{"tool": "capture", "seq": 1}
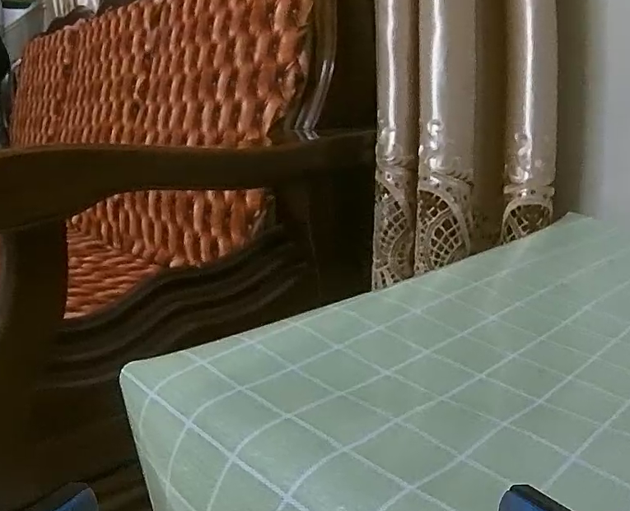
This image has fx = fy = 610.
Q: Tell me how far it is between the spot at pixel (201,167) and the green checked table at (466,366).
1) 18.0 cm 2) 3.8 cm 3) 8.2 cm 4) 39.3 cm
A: 4
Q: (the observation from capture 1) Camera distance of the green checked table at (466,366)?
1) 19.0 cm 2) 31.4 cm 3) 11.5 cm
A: 2
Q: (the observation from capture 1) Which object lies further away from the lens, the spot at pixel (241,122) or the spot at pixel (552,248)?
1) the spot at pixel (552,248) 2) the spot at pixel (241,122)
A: 2
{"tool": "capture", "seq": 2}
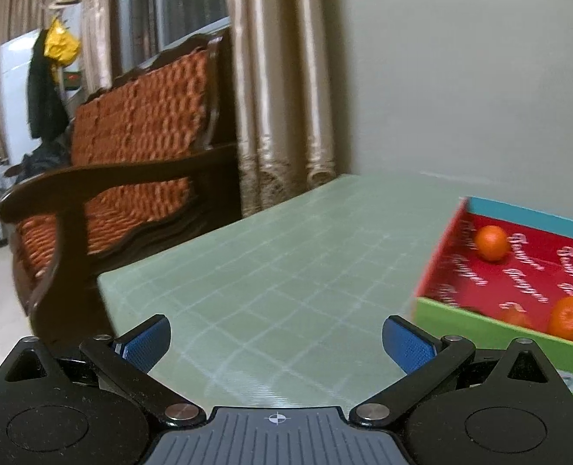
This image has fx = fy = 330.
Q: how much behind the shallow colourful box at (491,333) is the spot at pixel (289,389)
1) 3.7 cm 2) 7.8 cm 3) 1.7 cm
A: 1
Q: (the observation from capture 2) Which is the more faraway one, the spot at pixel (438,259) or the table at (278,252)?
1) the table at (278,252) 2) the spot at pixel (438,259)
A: 1
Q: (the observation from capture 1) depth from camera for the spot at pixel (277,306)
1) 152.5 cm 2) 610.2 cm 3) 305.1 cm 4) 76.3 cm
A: 4
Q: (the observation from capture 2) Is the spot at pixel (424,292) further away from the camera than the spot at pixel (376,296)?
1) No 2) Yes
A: 1
